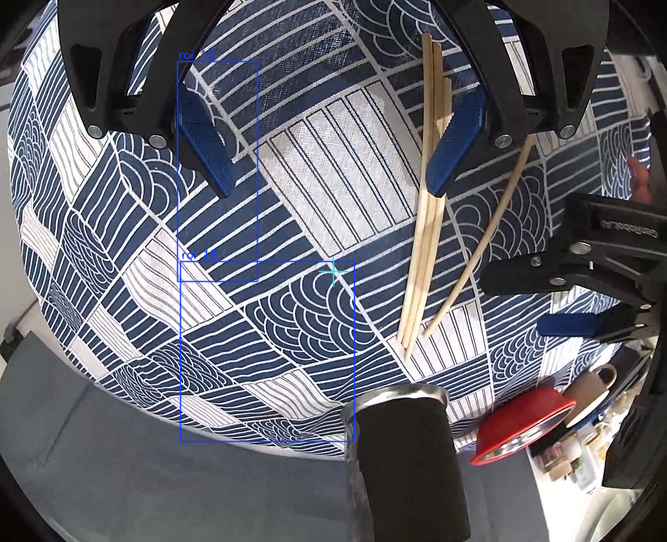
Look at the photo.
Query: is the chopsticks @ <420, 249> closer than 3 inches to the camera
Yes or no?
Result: No.
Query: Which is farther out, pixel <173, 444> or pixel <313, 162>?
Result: Pixel <173, 444> is further.
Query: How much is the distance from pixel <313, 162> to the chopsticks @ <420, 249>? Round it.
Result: Estimated: 3 inches.
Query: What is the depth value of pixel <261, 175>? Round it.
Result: The camera is 5 inches from pixel <261, 175>.
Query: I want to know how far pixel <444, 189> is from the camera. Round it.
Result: 4 inches.
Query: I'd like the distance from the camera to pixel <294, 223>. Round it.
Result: About 5 inches.
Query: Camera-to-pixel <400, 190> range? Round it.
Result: Looks like 5 inches.
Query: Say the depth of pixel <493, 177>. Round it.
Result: It's 5 inches away.
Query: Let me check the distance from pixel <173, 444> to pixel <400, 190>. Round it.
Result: Best guess: 17 inches.
